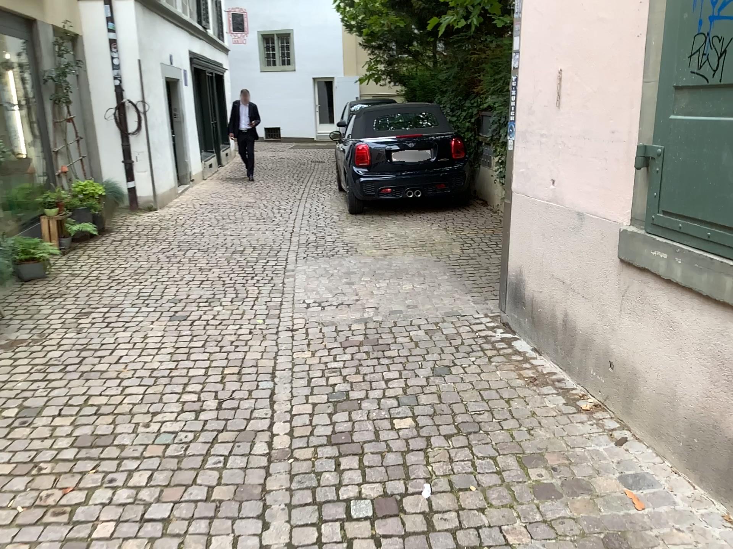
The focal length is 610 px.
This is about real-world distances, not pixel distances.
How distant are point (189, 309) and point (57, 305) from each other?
104 centimetres

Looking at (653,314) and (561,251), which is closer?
(653,314)

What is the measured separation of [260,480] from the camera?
247cm

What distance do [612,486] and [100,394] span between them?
2495 mm

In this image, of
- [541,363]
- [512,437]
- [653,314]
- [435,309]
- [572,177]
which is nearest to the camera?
[653,314]

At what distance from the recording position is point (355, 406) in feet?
10.0

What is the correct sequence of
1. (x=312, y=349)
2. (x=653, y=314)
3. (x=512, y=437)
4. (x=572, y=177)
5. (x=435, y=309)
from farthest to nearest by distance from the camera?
(x=435, y=309)
(x=312, y=349)
(x=572, y=177)
(x=512, y=437)
(x=653, y=314)

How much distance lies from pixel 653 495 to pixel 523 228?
1.75 metres

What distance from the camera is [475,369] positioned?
3.40 m

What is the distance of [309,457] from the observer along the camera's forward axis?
2.62m

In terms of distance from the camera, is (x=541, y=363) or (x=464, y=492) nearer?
(x=464, y=492)

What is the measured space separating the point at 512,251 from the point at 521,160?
59cm

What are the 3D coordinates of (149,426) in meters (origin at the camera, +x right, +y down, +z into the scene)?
(-1.00, 0.72, 2.89)

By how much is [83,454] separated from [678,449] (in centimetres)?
247

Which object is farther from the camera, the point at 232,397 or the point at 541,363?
the point at 541,363

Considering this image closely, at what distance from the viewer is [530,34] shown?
133 inches

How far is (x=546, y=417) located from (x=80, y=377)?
2500 mm

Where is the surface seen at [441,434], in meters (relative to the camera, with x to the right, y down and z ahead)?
(0.36, 0.72, 2.76)

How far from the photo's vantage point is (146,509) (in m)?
2.30

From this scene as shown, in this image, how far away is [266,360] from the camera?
3627 mm

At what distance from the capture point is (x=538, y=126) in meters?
3.33

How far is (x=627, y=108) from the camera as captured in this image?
257 centimetres

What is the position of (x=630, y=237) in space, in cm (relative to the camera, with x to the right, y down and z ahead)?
(109, -15, 247)
